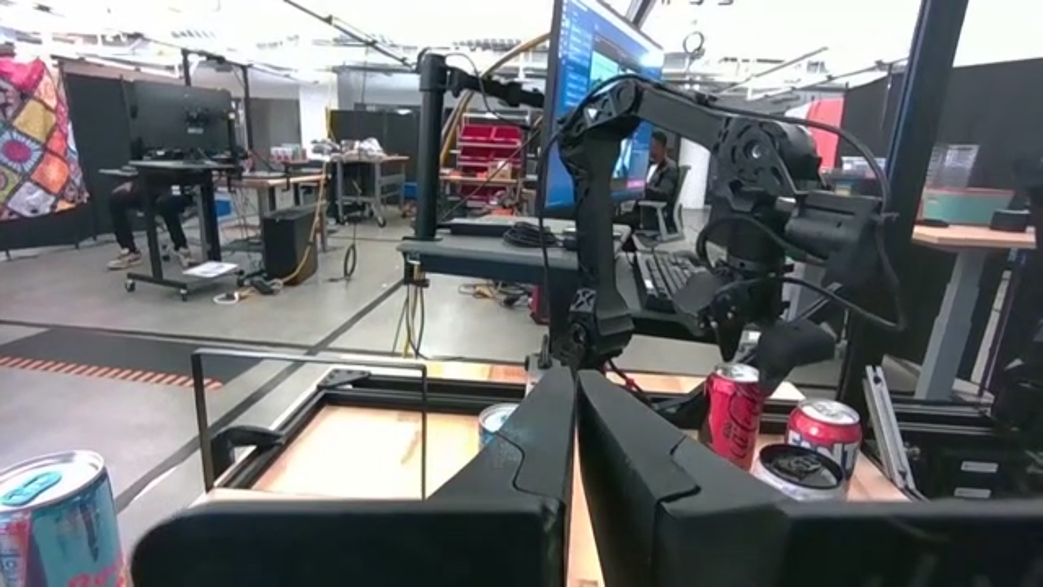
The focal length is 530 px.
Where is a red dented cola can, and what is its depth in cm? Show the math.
Location: (729, 424)
Opposite edges: (710, 410), (759, 419)
Size in pixels = √((759 - 710)² + (419 - 410)²) = 50 px
Real size ≈ 5.4 cm
Depth = focal length × real size / size in pixels = 530 × 5.4 / 50 = 57.2 cm
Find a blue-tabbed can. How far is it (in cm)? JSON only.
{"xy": [59, 529], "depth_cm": 26.4}
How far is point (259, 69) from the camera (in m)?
4.854
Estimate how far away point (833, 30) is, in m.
4.335
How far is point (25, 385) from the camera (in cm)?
244.5
